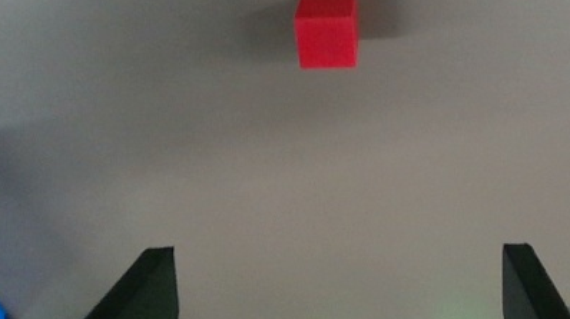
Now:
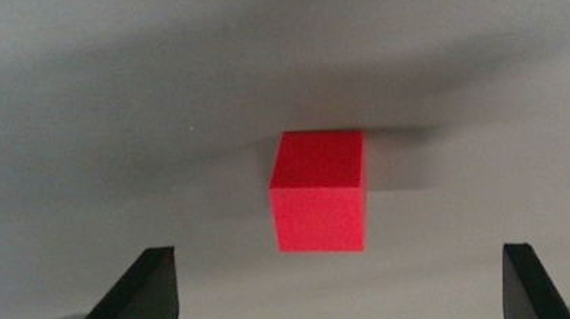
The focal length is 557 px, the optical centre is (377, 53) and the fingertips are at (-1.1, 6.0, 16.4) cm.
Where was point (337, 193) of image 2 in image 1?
[337, 22]
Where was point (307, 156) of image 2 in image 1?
[318, 4]
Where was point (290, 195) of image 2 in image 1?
[306, 24]
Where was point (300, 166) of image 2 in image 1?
[313, 9]
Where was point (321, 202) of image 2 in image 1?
[327, 29]
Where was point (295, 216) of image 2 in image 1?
[310, 41]
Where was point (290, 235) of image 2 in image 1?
[306, 55]
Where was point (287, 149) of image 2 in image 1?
[304, 1]
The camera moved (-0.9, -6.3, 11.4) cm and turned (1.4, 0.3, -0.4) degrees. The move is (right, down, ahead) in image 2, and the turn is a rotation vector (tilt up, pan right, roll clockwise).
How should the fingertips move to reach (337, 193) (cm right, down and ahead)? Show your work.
In image 1: (337, 22)
Lens distortion: small
Corrected for the turn = (337, 22) rotated by (-1.4, -0.3, 0.4) degrees = (334, 35)
Shift in y = 35 - 193 = -158 px
Pixels from centre = 35 - 53 = -18 px
Depth = (focal length * move down - pixels from centre * move ahead) / shift = (557 * (-6.3) - (-18) * 11.4) / (-158) = (-3509.1 - (-205.2)) / (-158) = -3303.9 / (-158) = 20.9 cm
Right of the camera = (x - centre x) * depth / focal length = (337 - 377) * 20.9 / 557 = -1.5 cm
Down from the camera = (y - centre y) * depth / focal length = (193 - 53) * 20.9 / 557 = 5.3 cm
From the fingertips = (right, down, depth) - fingertips = (-1.5, 5.3, 20.9) - (-1.1, 6.0, 16.4) = (-0.4, -0.7, 4.5) cm
If I closed now, would that point be between the fingertips? no
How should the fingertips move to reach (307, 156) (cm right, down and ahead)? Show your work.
In image 1: (318, 4)
Lens distortion: small
Corrected for the turn = (318, 4) rotated by (-1.4, -0.3, 0.4) degrees = (315, 17)
Shift in y = 17 - 156 = -139 px
Pixels from centre = 17 - 53 = -36 px
Depth = (focal length * move down - pixels from centre * move ahead) / shift = (557 * (-6.3) - (-36) * 11.4) / (-139) = (-3509.1 - (-410.4)) / (-139) = -3098.7 / (-139) = 22.3 cm
Right of the camera = (x - centre x) * depth / focal length = (307 - 377) * 22.3 / 557 = -2.8 cm
Down from the camera = (y - centre y) * depth / focal length = (156 - 53) * 22.3 / 557 = 4.1 cm
From the fingertips = (right, down, depth) - fingertips = (-2.8, 4.1, 22.3) - (-1.1, 6.0, 16.4) = (-1.7, -1.9, 5.9) cm
If I closed now, would that point be between the fingertips? no
